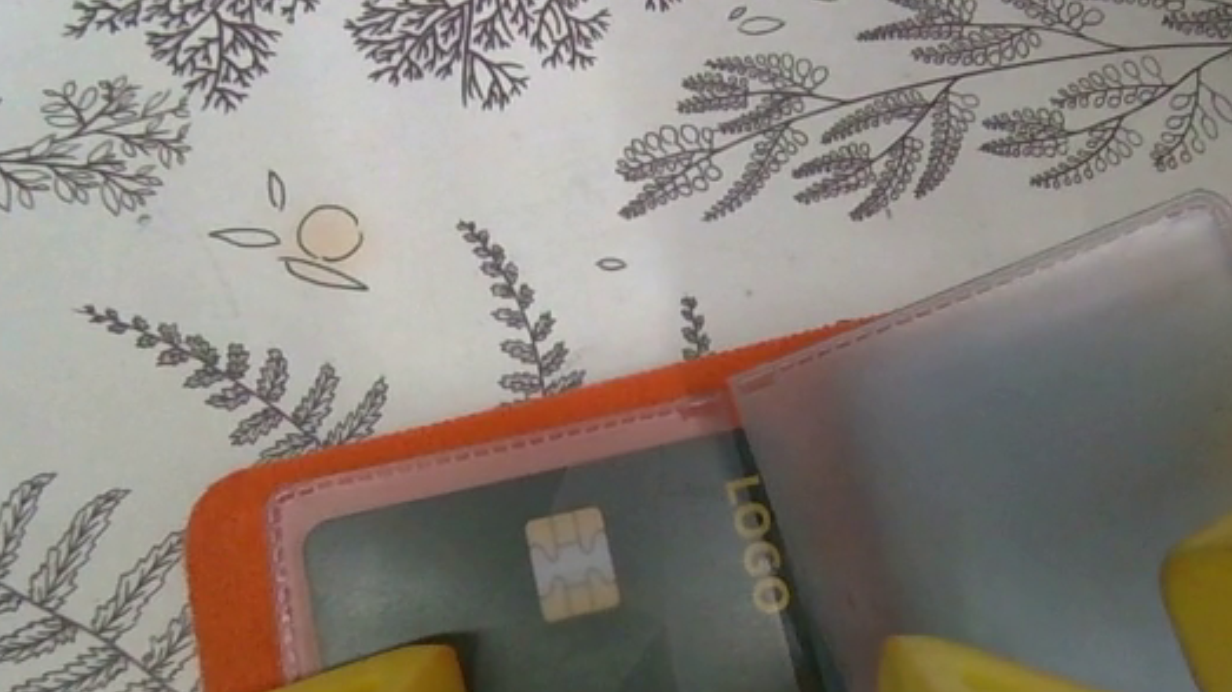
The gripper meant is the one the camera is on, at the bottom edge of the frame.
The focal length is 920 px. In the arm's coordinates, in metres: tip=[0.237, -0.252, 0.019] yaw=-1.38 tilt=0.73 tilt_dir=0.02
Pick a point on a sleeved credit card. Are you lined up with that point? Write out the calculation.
Sleeved credit card: pixel (597, 610)
Going straight down, the gripper lands at: (663, 684)
Error right in the picture: about -0.007 m
Error up in the picture: about 0.007 m
Picture right, in the arm's axes = (cos(yaw), sin(yaw)) = (cos(-1.38), sin(-1.38)) = (0.190, -0.982)
Picture up, in the arm's axes = (-sin(yaw), cos(yaw)) = (0.982, 0.190)
Move = error right * picture right + error up * picture up = -0.007 * (0.190, -0.982) + 0.007 * (0.982, 0.190) = (0.006, 0.008) m
Goal = tip + move = (0.237, -0.252) + (0.006, 0.008) = (0.243, -0.244) m
Distance to move = sqrt(0.006^2 + 0.008^2) = 0.010 m
Lined up (within 0.02 m)? 0.010 < 0.02, so yes
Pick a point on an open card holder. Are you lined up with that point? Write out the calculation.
Open card holder: pixel (232, 575)
Going straight down, the gripper lands at: (663, 684)
Error right in the picture: about -0.046 m
Error up in the picture: about 0.012 m
Picture right, in the arm's axes = (cos(yaw), sin(yaw)) = (cos(-1.38), sin(-1.38)) = (0.190, -0.982)
Picture up, in the arm's axes = (-sin(yaw), cos(yaw)) = (0.982, 0.190)
Move = error right * picture right + error up * picture up = -0.046 * (0.190, -0.982) + 0.012 * (0.982, 0.190) = (0.003, 0.047) m
Goal = tip + move = (0.237, -0.252) + (0.003, 0.047) = (0.240, -0.205) m
Distance to move = sqrt(0.003^2 + 0.047^2) = 0.047 m
Lined up (within 0.02 m)? 0.047 >= 0.02, so no
